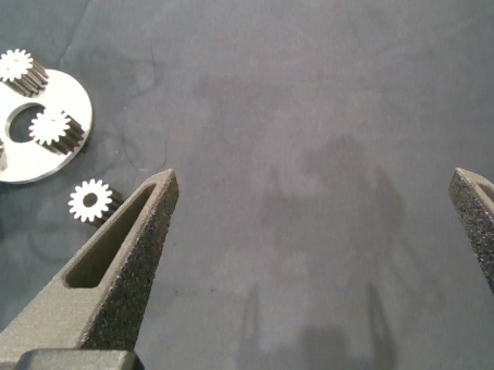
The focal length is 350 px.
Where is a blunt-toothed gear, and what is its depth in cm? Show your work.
Position in the image: (19, 70)
Edge pixels: (9, 86), (35, 59)
Apparent size = √((35 - 9)² + (86 - 59)²) = 37 px
True size ≈ 3.9 cm
Distance = focal length × true size / apparent size = 350 × 3.9 / 37 = 36.9 cm
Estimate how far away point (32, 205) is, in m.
0.362
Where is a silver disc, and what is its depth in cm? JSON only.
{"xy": [28, 162], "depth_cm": 36.7}
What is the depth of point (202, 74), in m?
0.398
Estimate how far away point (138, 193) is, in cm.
10.6
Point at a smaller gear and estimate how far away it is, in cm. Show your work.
Position in the image: (96, 201)
Edge pixels: (81, 218), (107, 184)
Apparent size = √((107 - 81)² + (218 - 184)²) = 43 px
True size ≈ 3.9 cm
Distance = focal length × true size / apparent size = 350 × 3.9 / 43 = 31.7 cm
